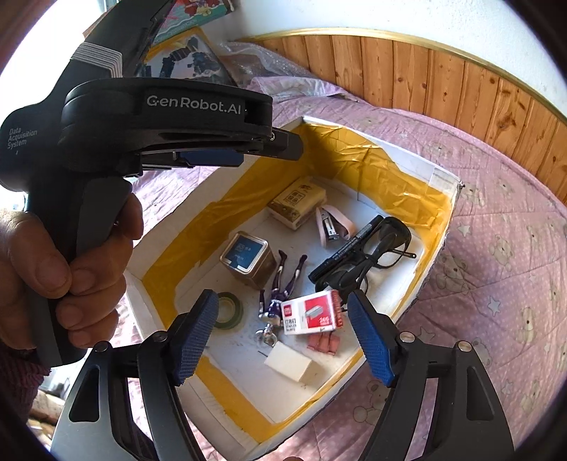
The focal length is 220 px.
depth to the spot at 444,280 (mm) ... 220
the staple box at pixel 312,314-to-square tin at pixel 246,257 depth gap (mm) ... 40
camera range to the spot at 264,417 (mm) ... 173
measured depth of the spot at 416,140 (mm) ... 383
more remote of the spot at 156,209 and the spot at 439,293 ... spot at 156,209
